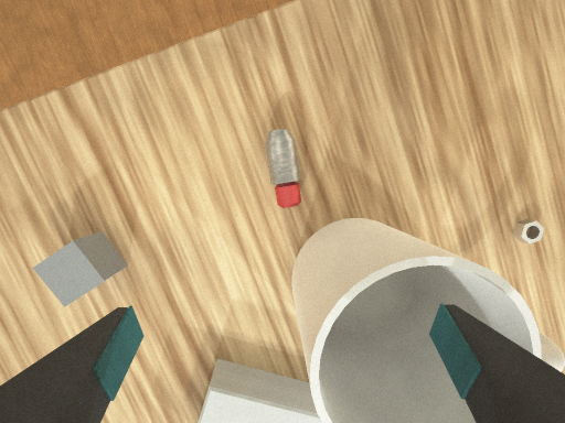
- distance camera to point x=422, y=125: 17.4 cm.
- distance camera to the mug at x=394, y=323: 18.4 cm.
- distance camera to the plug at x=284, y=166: 15.6 cm.
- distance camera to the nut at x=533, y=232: 18.1 cm.
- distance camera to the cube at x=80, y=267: 15.0 cm.
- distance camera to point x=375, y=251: 10.8 cm.
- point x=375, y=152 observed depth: 17.5 cm.
